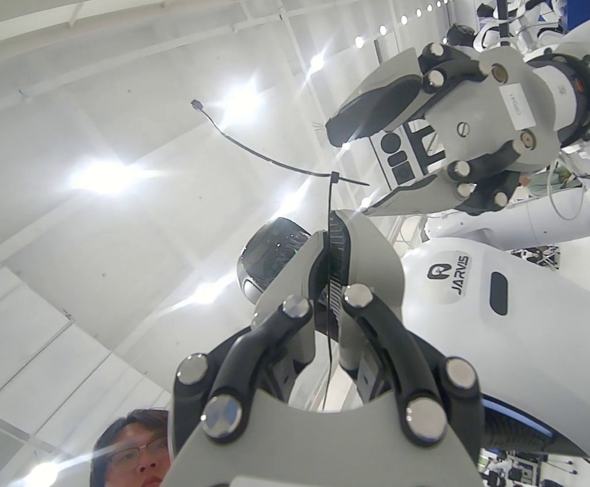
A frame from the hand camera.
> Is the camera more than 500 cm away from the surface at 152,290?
No.
